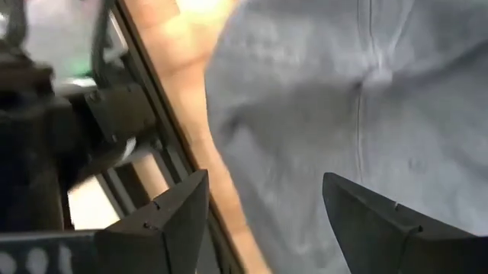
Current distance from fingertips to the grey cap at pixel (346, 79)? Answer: 3.5 in
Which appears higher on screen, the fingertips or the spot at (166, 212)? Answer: the fingertips
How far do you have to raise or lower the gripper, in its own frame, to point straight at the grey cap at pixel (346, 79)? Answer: up by 1.5 in
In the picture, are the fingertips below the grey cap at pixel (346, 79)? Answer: yes
